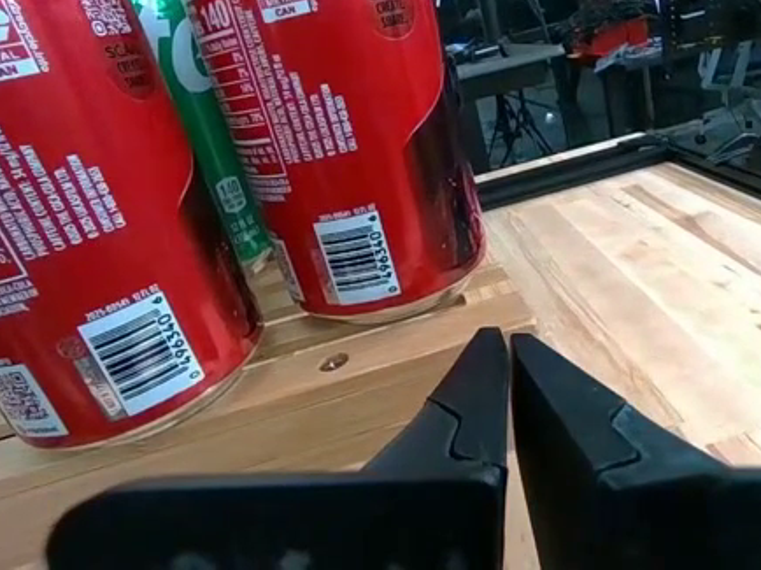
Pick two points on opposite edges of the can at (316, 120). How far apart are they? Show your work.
Actual span ≈ 6.1 cm
Edge pixels: (235, 140), (455, 87)
Span in the image = √((455 − 235)² + (140 − 87)²) = 226 px
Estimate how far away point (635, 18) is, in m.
2.665
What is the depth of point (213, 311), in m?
0.140
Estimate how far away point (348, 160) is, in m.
0.144
